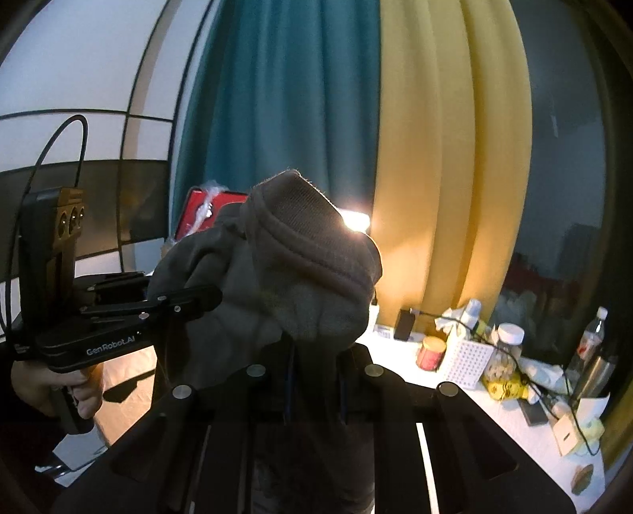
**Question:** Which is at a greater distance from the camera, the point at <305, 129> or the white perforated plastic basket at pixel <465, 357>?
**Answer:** That would be the point at <305, 129>.

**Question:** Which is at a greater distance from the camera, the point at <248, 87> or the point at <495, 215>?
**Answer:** That would be the point at <248, 87>.

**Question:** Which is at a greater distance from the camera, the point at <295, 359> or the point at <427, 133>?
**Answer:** That would be the point at <427, 133>.

